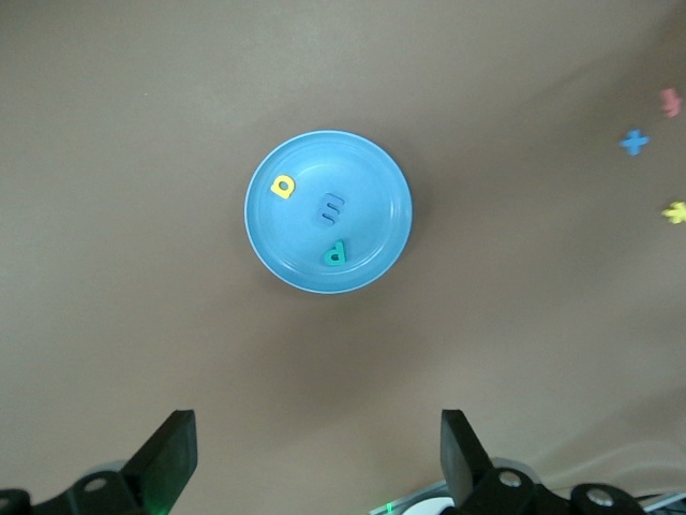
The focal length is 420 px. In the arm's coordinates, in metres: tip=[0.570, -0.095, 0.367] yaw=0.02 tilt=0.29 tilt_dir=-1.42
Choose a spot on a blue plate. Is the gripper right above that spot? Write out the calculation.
Blue plate: pixel (329, 201)
Where the gripper would land: (325, 204)
Gap right in the picture ≈ 0.005 m
Gap up in the picture ≈ 0.004 m
Picture right, in the arm's axes = (cos(yaw), sin(yaw)) = (cos(0.02), sin(0.02)) = (1.000, 0.020)
Picture up, in the arm's axes = (-sin(yaw), cos(yaw)) = (-0.020, 1.000)
Move = gap right · picture right + gap up · picture up = 0.005 · (1.000, 0.020) + 0.004 · (-0.020, 1.000) = (0.005, 0.004) m
Target = tip + move = (0.570, -0.095) + (0.005, 0.004) = (0.575, -0.091) m
Length of the move = √(0.005² + 0.004²) = 0.006 m
Lined up (within 0.02 m)? 0.006 < 0.02, so yes
